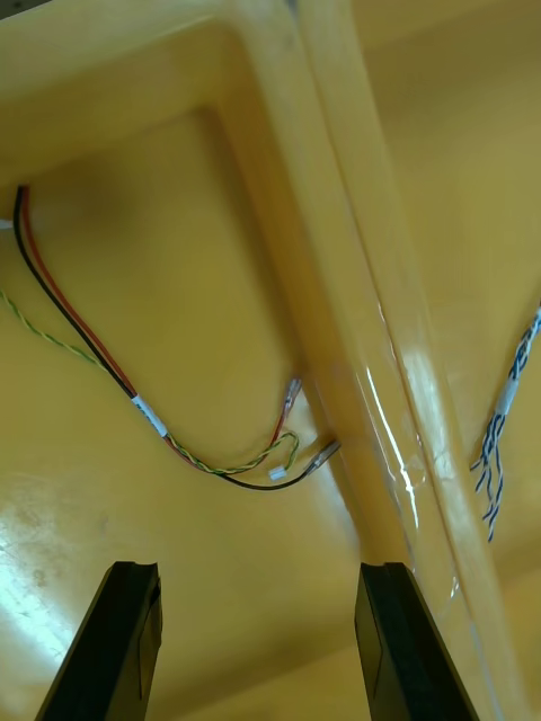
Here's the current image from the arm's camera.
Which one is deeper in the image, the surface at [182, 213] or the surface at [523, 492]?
surface at [523, 492]

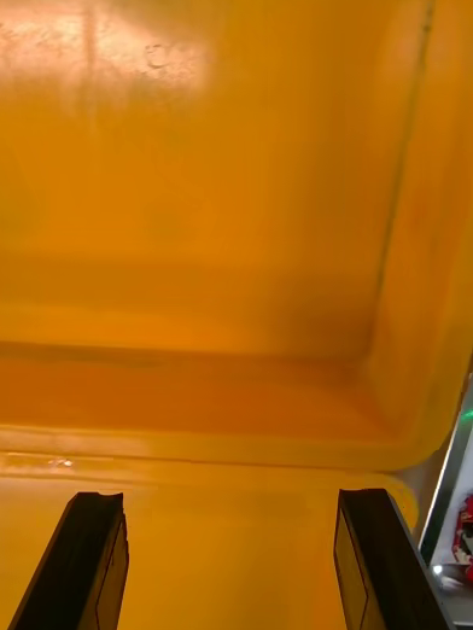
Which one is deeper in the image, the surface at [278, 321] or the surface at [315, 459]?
surface at [278, 321]

